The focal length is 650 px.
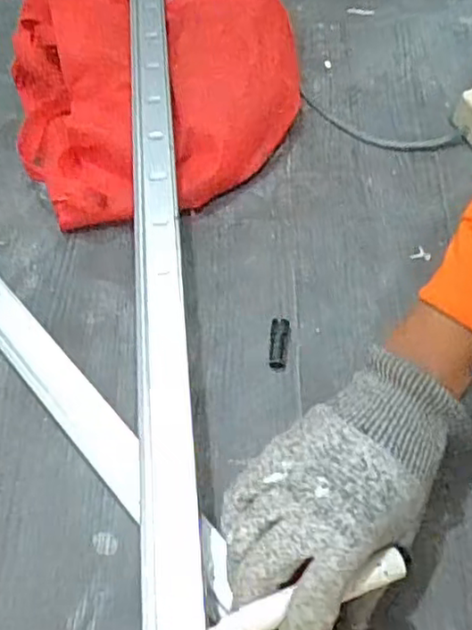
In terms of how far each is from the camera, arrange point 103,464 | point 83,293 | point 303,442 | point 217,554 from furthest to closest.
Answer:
point 83,293, point 103,464, point 217,554, point 303,442

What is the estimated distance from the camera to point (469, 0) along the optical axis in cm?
77.7

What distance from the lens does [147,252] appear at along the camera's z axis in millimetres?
542

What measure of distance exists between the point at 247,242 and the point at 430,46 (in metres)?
0.36

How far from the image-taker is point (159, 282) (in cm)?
52.9

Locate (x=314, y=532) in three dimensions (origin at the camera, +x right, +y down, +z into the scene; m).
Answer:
(0.042, 0.115, 0.356)

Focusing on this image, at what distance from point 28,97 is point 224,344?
14.45 inches

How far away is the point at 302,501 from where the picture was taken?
0.37 metres

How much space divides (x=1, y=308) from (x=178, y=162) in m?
0.22

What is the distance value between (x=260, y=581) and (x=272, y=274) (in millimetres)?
307

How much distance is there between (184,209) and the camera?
0.62 metres

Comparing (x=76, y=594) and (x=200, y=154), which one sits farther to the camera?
(x=200, y=154)

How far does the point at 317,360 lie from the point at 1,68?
511 mm

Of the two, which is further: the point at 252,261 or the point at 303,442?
the point at 252,261

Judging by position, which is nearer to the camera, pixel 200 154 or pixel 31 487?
pixel 31 487

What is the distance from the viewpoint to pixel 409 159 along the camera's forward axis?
0.67m

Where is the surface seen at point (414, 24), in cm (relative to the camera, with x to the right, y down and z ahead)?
(21.7, -35.3, 77.1)

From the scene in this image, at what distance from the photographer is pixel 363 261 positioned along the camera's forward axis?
2.011ft

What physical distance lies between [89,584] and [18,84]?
54.4cm

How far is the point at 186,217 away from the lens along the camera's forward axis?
0.62 meters

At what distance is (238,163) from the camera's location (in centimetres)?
64.3

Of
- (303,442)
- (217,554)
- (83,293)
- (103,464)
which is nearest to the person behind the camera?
(303,442)

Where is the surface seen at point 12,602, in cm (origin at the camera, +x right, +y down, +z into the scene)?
(-16.0, 20.5, 47.5)
